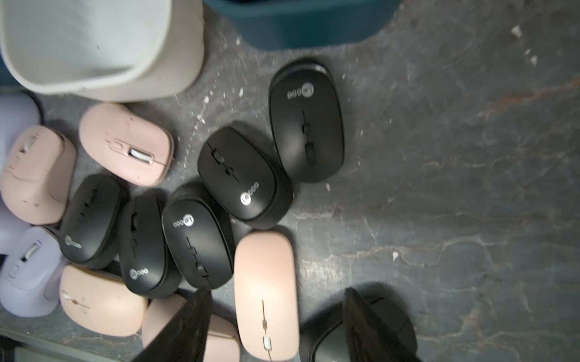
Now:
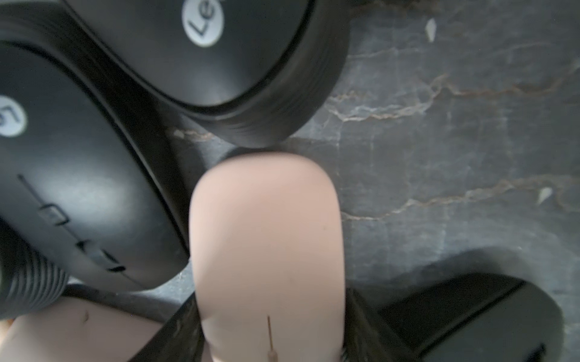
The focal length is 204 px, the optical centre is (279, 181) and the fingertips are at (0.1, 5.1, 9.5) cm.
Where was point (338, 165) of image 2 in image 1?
[297, 237]
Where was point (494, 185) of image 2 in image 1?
[369, 249]
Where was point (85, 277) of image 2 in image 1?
[192, 279]
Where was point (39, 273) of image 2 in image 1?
[174, 277]
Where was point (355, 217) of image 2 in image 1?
[307, 261]
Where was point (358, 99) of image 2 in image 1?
[303, 210]
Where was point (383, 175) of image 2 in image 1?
[317, 242]
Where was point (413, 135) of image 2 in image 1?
[328, 225]
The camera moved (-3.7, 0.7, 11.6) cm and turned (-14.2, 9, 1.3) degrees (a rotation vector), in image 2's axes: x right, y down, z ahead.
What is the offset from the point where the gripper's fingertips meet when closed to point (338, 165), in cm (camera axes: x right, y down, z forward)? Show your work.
Match in image 1: (297, 237)
Lens distortion: small
Corrected for the turn = (297, 237) rotated by (14.2, -9, -1.3) degrees = (265, 185)
Parallax in x = 265 − 338 = -73 px
Pixels from centre = 265 − 279 = -14 px
Depth = (focal length × move right − pixels from centre × move ahead) / parallax = (204 × (-3.7) − (-14) × 11.6) / (-73) = (-754.8 − (-162.4)) / (-73) = -592.4 / (-73) = 8.1 cm
Right of the camera = (x − centre x) × depth / focal length = (338 − 279) × 8.1 / 204 = 2.3 cm
Down from the camera = (y − centre y) × depth / focal length = (165 − 181) × 8.1 / 204 = -0.6 cm
From the fingertips = (right, down, depth) − fingertips = (2.3, -0.6, 8.1) − (0.1, 5.1, 9.5) = (2.2, -5.7, -1.4) cm
If I closed now, would that point be between the fingertips? no
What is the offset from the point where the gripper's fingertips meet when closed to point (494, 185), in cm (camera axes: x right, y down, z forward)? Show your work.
Match in image 1: (369, 249)
Lens distortion: small
Corrected for the turn = (369, 249) rotated by (14.2, -9, -1.3) degrees = (330, 192)
Parallax in x = 330 − 494 = -164 px
Pixels from centre = 330 − 279 = 51 px
Depth = (focal length × move right − pixels from centre × move ahead) / parallax = (204 × (-3.7) − 51 × 11.6) / (-164) = (-754.8 − 591.6) / (-164) = -1346.4 / (-164) = 8.2 cm
Right of the camera = (x − centre x) × depth / focal length = (494 − 279) × 8.2 / 204 = 8.6 cm
Down from the camera = (y − centre y) × depth / focal length = (185 − 181) × 8.2 / 204 = 0.2 cm
From the fingertips = (right, down, depth) − fingertips = (8.6, 0.2, 8.2) − (0.1, 5.1, 9.5) = (8.5, -4.9, -1.3) cm
If I closed now, would that point be between the fingertips? no
